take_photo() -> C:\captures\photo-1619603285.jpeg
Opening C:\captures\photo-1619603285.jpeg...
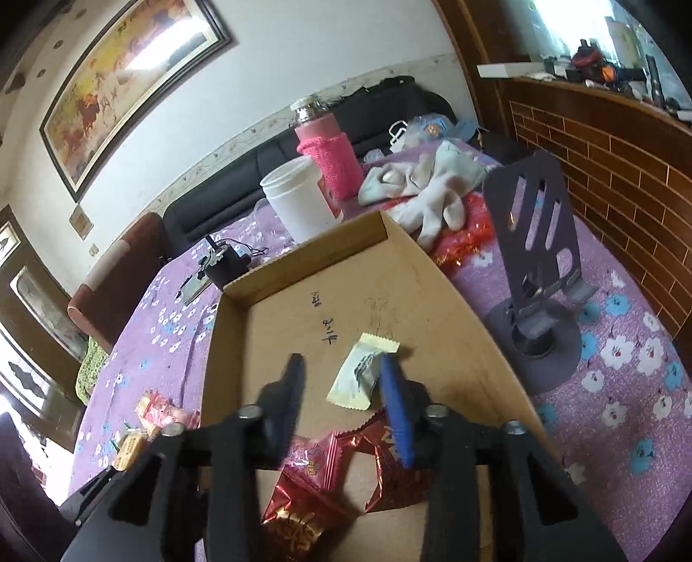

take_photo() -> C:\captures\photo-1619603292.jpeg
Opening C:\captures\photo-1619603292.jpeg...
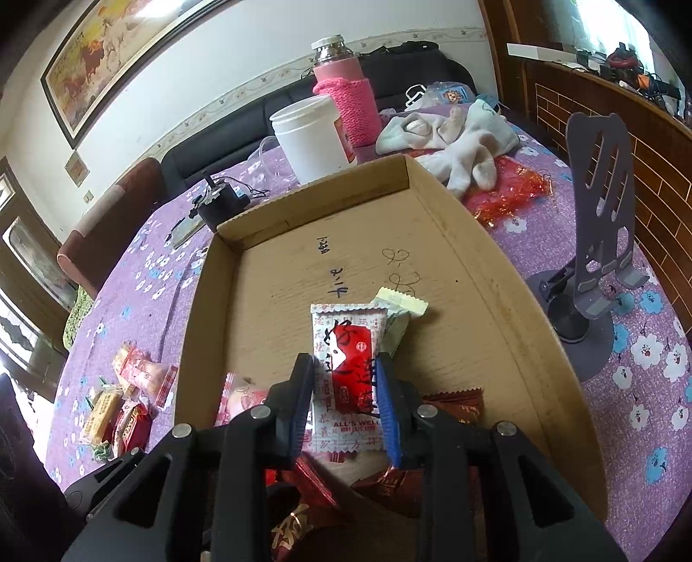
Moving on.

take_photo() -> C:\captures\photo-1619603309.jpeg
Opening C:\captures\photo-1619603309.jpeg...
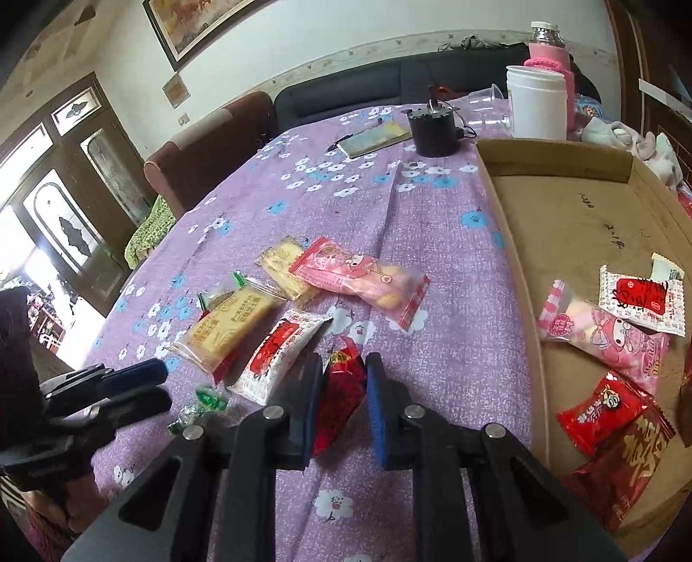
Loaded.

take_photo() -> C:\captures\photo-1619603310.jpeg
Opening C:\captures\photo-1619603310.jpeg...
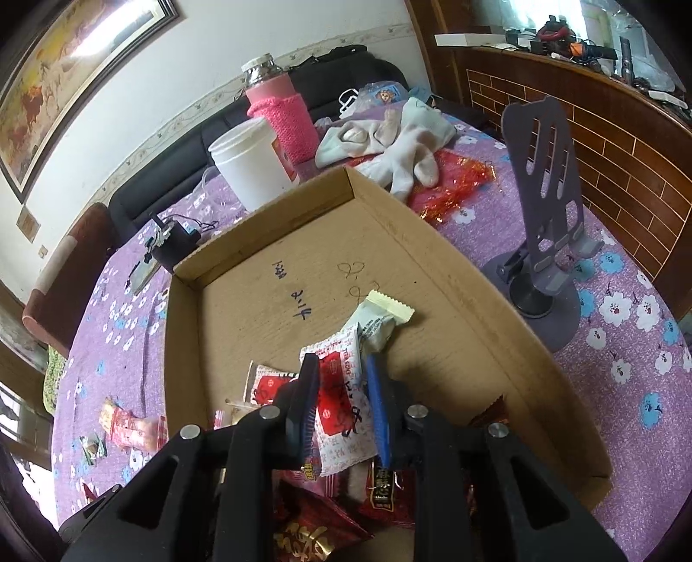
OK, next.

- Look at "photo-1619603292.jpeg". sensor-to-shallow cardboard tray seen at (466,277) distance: 16.5 centimetres
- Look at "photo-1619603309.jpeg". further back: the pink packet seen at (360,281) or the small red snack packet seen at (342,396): the pink packet
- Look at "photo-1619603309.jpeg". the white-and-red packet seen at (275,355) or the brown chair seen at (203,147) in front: the white-and-red packet
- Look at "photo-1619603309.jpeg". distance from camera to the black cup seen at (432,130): 25.8 centimetres
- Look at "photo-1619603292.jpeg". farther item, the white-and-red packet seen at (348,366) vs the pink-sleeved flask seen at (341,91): the pink-sleeved flask
